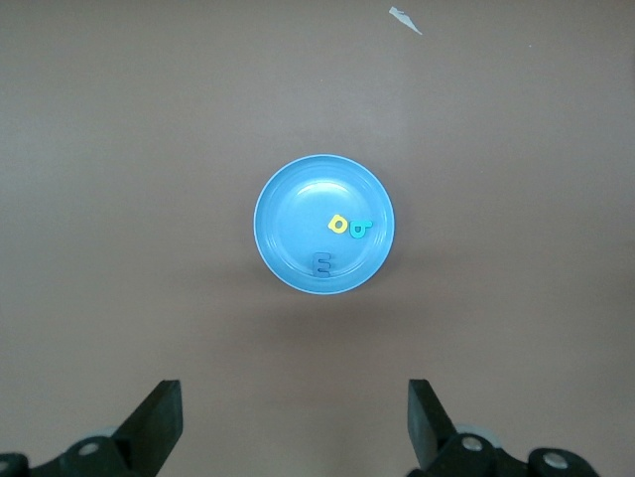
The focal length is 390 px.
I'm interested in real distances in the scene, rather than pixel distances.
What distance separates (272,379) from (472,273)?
13.60 inches

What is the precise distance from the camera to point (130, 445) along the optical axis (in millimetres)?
113

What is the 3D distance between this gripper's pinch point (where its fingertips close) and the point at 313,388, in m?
0.466

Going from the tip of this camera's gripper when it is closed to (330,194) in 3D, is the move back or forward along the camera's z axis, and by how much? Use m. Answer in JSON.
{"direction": "forward", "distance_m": 0.389}

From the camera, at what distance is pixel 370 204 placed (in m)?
0.549

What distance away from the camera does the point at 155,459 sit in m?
0.126

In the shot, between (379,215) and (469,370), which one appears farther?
(469,370)

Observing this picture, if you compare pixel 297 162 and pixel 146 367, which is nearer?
pixel 297 162

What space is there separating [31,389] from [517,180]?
32.33 inches

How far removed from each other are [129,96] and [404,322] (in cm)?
51.9

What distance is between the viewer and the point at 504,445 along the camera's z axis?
603 millimetres

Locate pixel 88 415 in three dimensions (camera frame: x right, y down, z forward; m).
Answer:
(-0.378, 0.282, 0.622)

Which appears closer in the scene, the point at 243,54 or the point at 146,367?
the point at 243,54

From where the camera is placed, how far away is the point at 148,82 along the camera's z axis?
543mm

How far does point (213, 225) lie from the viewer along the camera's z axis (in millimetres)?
569

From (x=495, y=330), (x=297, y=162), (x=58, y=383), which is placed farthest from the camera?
(x=58, y=383)

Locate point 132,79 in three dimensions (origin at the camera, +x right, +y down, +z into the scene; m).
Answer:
(-0.268, -0.233, 0.543)

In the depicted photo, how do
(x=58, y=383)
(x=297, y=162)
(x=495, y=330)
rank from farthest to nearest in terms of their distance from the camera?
(x=58, y=383) > (x=495, y=330) > (x=297, y=162)

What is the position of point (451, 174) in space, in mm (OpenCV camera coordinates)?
(187, -97, 547)

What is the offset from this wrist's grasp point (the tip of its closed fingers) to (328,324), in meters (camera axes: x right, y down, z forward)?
(0.023, 0.062, 0.420)

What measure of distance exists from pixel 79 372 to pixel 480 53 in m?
0.770

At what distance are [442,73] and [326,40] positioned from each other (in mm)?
165

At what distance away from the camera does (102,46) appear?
1.766 ft

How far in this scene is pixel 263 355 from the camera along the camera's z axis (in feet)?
1.953

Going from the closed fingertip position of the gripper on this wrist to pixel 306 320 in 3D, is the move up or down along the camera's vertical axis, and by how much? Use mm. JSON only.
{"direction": "down", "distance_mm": 56}

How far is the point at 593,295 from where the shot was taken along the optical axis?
22.24 inches

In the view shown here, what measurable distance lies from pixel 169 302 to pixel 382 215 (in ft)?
1.144
